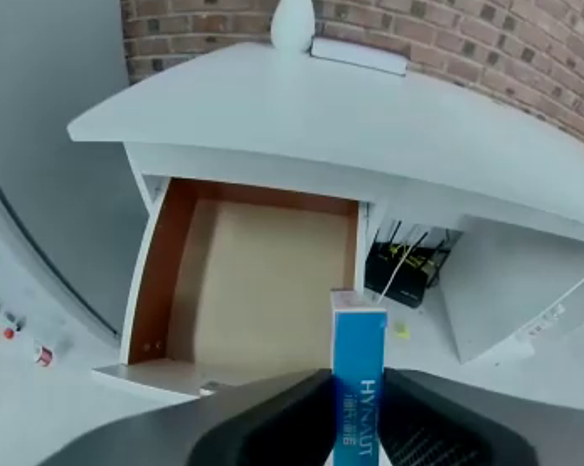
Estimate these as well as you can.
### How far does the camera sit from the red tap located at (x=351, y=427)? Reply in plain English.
I can't spot any red tap.

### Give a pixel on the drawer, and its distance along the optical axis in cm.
(x=248, y=278), 44.6 centimeters

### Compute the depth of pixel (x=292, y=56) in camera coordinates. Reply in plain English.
Pixel (x=292, y=56) lies at roughly 54.5 centimeters from the camera.

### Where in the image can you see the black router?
(x=406, y=266)

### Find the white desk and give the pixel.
(x=376, y=140)

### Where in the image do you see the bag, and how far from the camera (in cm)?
I don't see the bag anywhere in the frame.

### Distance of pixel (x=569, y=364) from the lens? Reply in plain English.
From the lens, pixel (x=569, y=364) is about 68.7 centimeters away.

